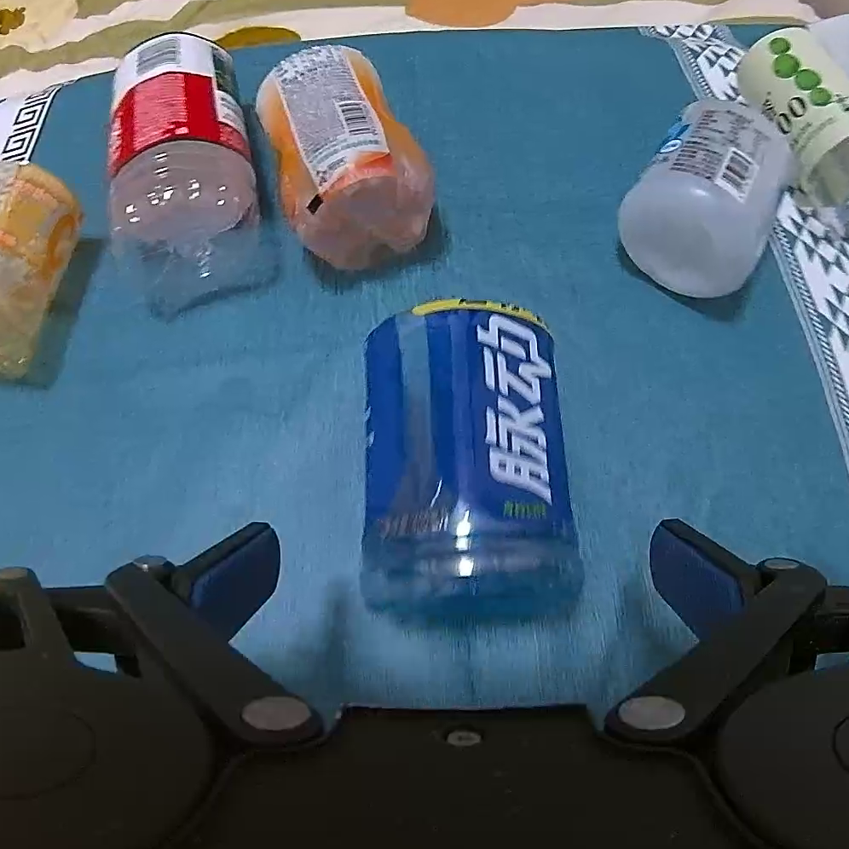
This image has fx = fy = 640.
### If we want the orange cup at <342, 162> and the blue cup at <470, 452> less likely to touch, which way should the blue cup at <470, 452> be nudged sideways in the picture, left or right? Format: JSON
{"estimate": "right"}

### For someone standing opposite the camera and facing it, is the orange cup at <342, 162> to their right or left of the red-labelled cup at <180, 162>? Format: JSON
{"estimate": "left"}

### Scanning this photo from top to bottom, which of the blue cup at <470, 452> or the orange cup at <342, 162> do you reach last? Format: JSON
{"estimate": "the blue cup"}

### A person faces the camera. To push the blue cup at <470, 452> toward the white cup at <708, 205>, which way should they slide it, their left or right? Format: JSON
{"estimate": "left"}

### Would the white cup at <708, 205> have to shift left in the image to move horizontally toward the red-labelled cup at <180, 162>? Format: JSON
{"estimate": "yes"}

